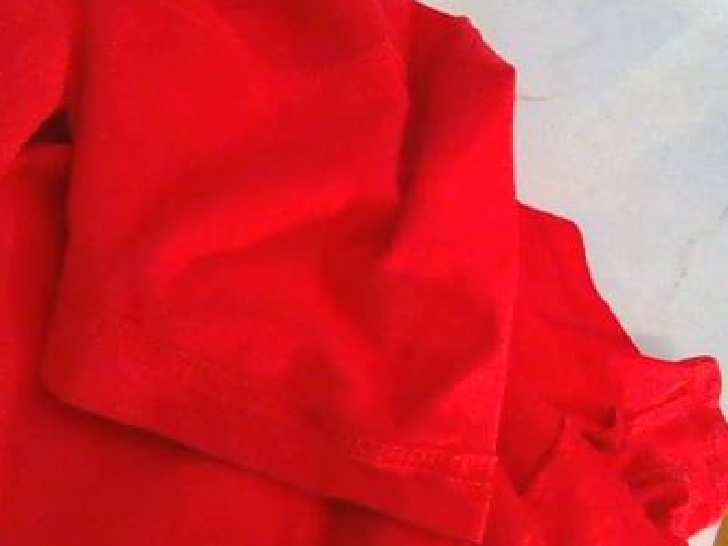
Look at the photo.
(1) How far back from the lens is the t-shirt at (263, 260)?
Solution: 182 mm.
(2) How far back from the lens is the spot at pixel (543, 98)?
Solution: 354 mm.
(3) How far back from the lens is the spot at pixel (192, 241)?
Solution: 168 mm.
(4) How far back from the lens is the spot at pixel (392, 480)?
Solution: 182 mm.
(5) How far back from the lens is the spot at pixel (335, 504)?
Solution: 191 mm.
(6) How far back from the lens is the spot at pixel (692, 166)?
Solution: 387 mm.
